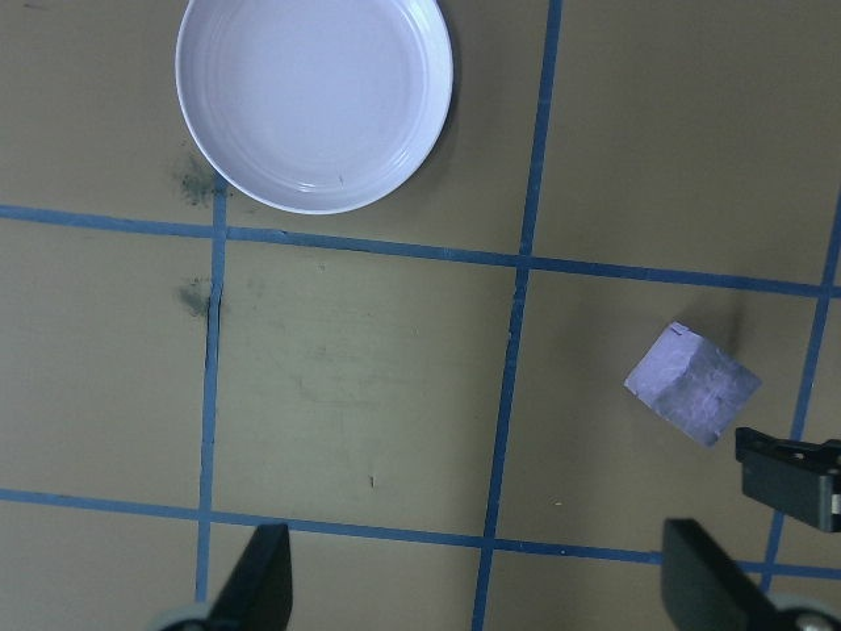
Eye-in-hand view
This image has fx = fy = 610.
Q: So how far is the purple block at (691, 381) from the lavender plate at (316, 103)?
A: about 34.3 cm
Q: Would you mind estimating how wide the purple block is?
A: about 7.8 cm
